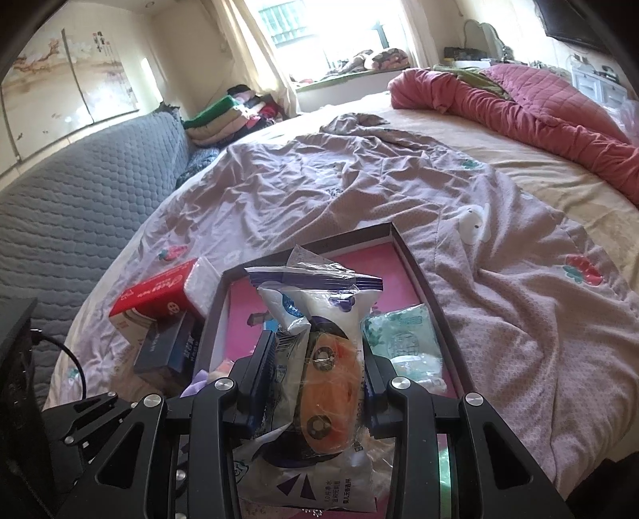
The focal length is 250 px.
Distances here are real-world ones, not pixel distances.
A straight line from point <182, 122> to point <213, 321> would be 191.6 cm long.
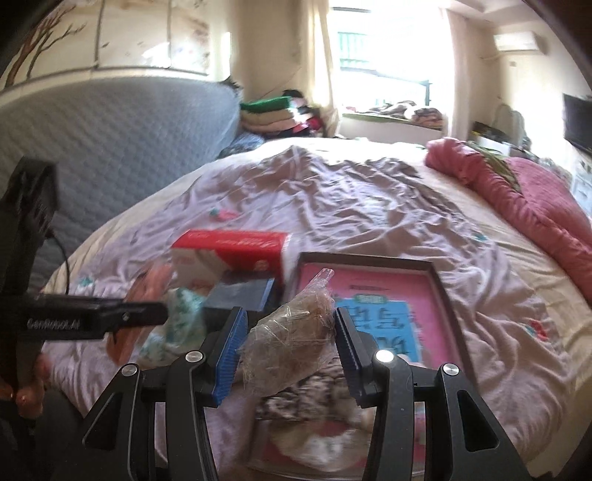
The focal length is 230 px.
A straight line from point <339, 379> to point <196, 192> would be 65.9 cm long.
